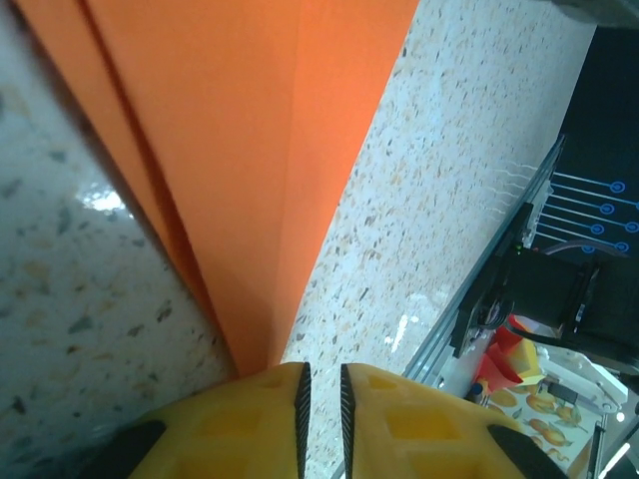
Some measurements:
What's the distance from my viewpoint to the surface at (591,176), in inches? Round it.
Somewhere near 22 inches.

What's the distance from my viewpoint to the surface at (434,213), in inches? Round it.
Somewhere near 6 inches.

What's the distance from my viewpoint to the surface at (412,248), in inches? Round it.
Somewhere near 6 inches.

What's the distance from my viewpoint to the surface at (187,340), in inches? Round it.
Somewhere near 3 inches.

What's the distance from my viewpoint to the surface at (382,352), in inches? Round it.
Somewhere near 7 inches.

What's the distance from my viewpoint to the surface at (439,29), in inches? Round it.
Somewhere near 4 inches.

